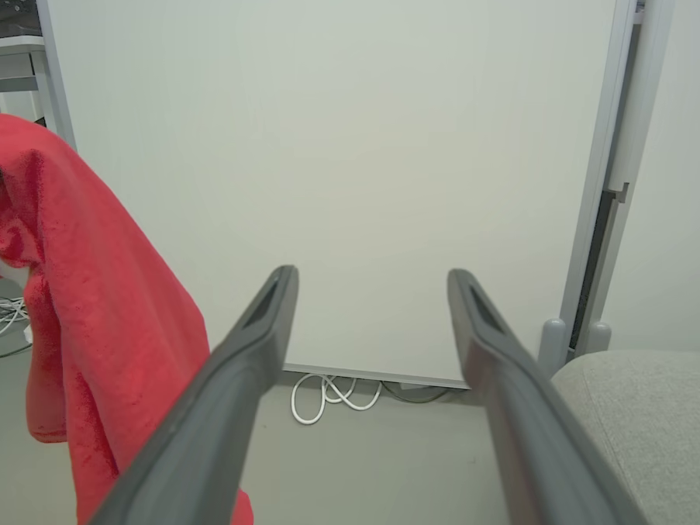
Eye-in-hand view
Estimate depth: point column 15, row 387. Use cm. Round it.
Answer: Roughly 94cm.
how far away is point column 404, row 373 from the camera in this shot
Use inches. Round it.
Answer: I'd say 32in.
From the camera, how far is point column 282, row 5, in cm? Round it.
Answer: I'd say 60cm.
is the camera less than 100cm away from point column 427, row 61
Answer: yes
